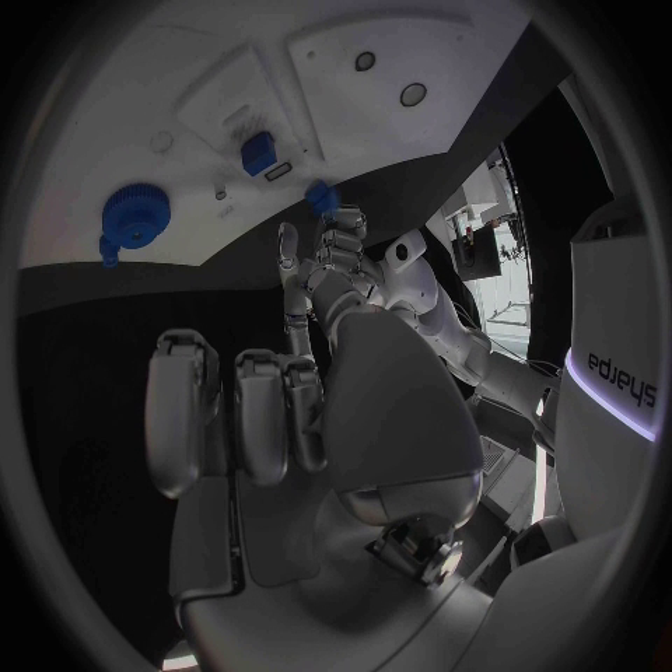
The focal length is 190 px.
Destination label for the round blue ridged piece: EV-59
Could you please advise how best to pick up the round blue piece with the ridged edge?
Please grip it gently by opposite sides of its ridged rim and lift it straight away from the surface.
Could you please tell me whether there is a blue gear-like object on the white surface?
Yes, there is a round blue object with a ridged edge on the white surface.
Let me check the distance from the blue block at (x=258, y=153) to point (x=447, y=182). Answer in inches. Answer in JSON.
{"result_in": 13.4}
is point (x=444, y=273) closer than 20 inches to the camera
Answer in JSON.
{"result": false}
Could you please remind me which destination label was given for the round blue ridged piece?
The destination label given for that piece is EV-59.
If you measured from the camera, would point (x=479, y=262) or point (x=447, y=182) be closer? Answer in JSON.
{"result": "point (x=447, y=182)"}
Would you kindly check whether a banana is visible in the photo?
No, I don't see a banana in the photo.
